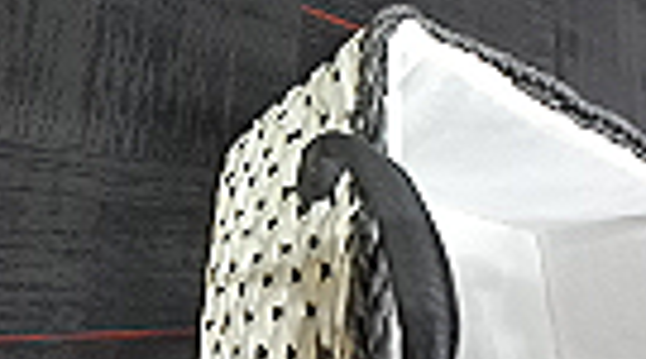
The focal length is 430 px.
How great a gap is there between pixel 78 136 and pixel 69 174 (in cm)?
4.2

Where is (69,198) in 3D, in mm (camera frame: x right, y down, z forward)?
(-261, 20, 432)

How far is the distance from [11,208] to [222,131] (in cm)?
23.5

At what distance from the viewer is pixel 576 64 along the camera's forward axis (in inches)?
40.14

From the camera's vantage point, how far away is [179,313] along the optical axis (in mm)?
483

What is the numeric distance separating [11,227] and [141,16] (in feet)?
0.88

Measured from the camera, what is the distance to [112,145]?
1.515ft

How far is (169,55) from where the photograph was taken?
0.51m

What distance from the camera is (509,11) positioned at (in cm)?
89.8

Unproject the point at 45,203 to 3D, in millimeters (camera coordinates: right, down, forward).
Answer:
(-278, 24, 420)

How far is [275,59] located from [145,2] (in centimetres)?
17.2

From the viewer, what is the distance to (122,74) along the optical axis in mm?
476

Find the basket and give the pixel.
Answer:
[308,265]

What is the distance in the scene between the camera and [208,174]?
51.8 cm

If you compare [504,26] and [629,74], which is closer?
[504,26]

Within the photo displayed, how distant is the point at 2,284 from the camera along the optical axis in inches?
15.57

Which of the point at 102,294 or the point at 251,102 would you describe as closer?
the point at 102,294
